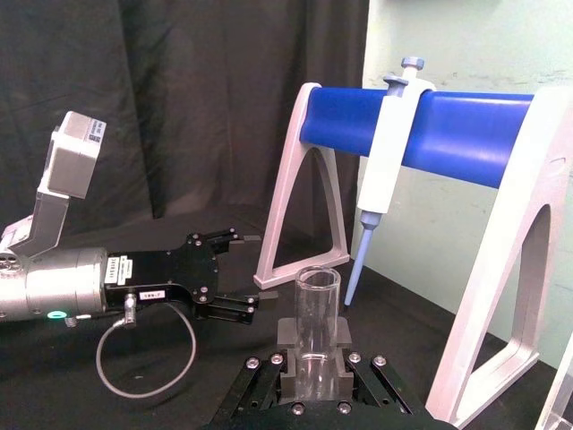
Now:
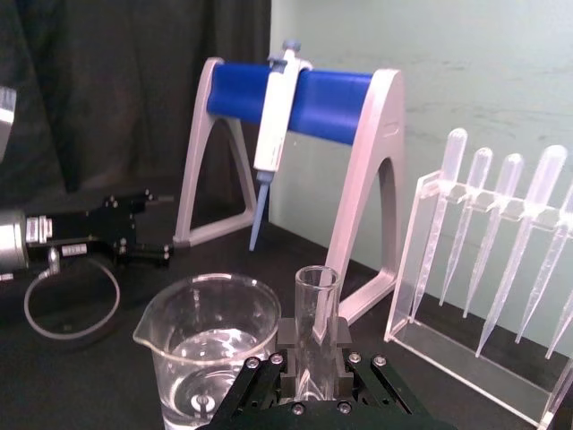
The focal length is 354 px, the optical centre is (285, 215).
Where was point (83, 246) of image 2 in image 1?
[161, 292]
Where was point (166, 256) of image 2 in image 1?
[250, 309]
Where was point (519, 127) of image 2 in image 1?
out of view
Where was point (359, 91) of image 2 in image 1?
[510, 118]
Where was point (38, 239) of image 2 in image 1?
[116, 281]
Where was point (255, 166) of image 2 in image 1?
[359, 206]
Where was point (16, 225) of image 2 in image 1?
[96, 265]
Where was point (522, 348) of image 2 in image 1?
out of view
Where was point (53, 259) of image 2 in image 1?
[129, 306]
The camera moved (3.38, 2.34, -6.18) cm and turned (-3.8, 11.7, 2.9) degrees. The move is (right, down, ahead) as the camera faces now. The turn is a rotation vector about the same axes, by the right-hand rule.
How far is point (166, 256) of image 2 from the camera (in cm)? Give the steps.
Same point in image 1: (250, 309)
Lens distortion: small
Without the rotation = (250, 309) rotated by (3.8, -11.7, -2.9) degrees = (180, 291)
Shift in y = 291 - 256 = 35 px
Pixels from centre = 291 - 215 = 76 px
Depth = (focal length · move down - pixels from centre · move ahead) / shift = (354 · 2.34 - 76 · (-6.18)) / 35 = (828.36 - (-469.68)) / 35 = 1298.04 / 35 = 37.1 cm
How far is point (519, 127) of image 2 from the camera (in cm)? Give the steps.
Same point in image 1: out of view, so can't triangulate
Depth ≈ 58.9 cm
